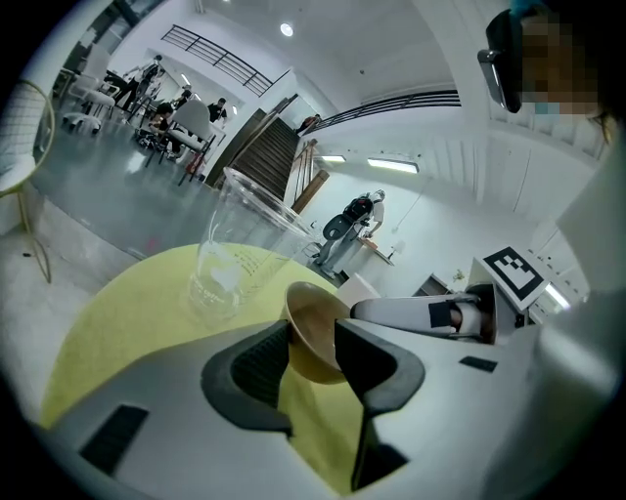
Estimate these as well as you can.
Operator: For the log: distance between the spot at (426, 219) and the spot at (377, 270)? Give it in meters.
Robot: I get 1.23 m.
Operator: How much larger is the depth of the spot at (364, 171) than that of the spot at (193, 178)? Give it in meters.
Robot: Estimated 2.02 m.
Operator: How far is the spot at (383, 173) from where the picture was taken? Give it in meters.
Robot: Estimated at 3.04 m.
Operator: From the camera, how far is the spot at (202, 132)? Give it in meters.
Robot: Depth: 0.95 m.
